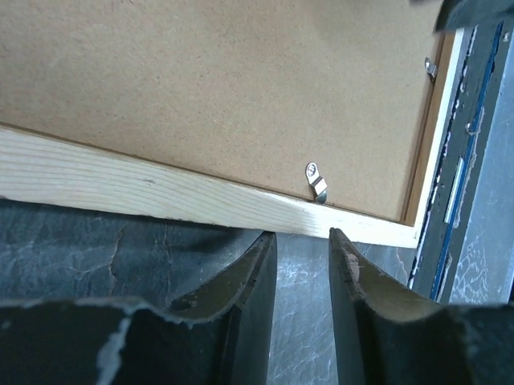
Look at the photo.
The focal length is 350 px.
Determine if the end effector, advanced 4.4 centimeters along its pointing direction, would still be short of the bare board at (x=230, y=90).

no

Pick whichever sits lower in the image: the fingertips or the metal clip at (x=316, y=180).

In the image, the fingertips appear lower than the metal clip at (x=316, y=180).

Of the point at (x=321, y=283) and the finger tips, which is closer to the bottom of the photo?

The point at (x=321, y=283) is closer to the bottom edge than the finger tips.

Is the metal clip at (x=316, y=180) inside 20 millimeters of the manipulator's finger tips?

no

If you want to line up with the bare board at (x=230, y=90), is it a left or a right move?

Confirmed: left.

